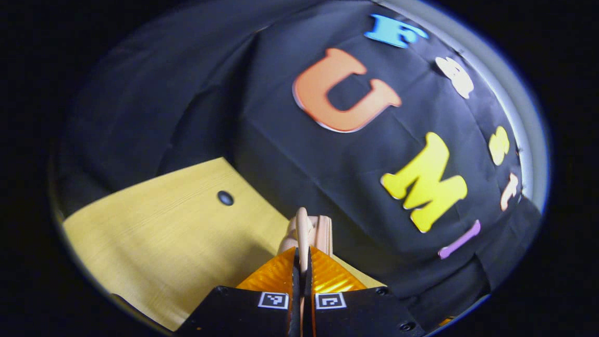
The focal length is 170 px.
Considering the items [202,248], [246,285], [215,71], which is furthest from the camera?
[215,71]

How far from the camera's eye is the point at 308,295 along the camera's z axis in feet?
0.201

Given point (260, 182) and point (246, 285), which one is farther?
point (260, 182)

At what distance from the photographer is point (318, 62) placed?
409 mm

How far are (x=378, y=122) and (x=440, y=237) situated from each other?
626 millimetres

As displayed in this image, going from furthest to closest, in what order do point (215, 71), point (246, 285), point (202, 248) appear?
point (215, 71)
point (202, 248)
point (246, 285)

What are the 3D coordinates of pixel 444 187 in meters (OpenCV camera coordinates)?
(0.520, 0.066, 0.418)

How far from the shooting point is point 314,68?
1.361 feet

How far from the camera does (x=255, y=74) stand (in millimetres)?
438

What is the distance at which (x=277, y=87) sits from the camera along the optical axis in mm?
443

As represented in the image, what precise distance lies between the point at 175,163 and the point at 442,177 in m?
1.030

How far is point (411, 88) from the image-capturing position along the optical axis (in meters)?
0.377

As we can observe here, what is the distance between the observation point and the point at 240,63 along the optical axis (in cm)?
42.7

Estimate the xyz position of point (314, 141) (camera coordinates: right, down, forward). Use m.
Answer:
(0.043, -0.089, 0.466)

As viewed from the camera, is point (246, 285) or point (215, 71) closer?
point (246, 285)

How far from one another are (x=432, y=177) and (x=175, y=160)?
3.190 ft

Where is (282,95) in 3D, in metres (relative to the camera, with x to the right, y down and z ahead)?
(-0.052, -0.248, 0.448)

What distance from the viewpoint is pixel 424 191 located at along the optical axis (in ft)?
1.436

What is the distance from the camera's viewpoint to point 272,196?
1.744 ft

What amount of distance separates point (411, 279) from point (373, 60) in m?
1.136

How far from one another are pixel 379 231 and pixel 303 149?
0.418 meters

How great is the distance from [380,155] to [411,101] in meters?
0.228

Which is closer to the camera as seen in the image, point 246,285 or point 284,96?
point 246,285
